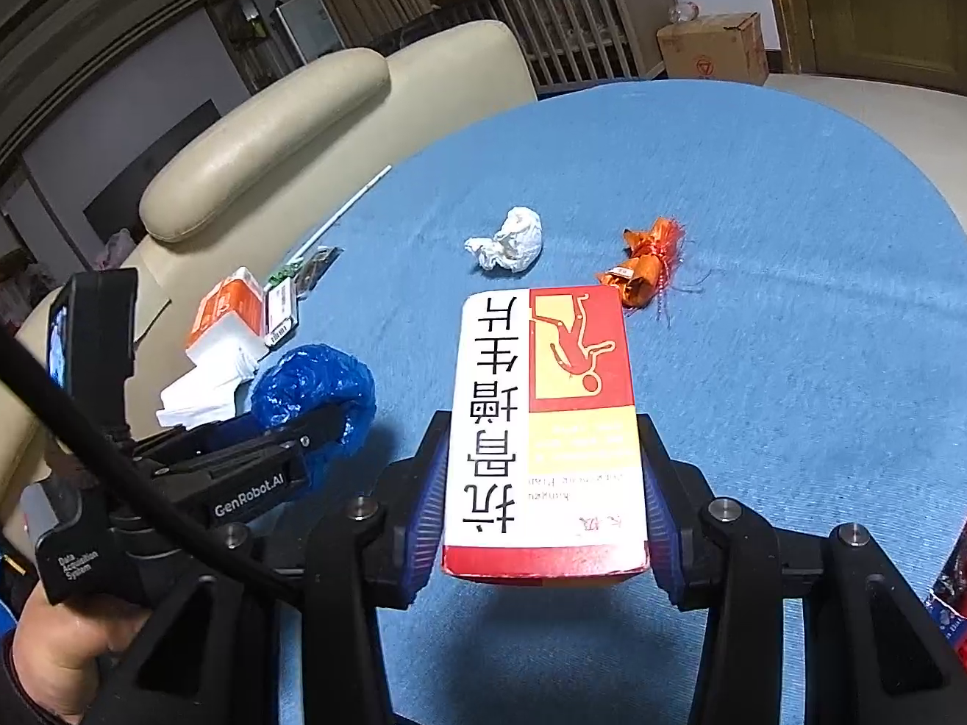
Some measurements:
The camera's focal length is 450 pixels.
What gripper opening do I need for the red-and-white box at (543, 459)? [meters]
0.043 m
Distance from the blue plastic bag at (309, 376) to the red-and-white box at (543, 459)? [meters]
0.162 m
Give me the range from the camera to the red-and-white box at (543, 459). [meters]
0.096 m
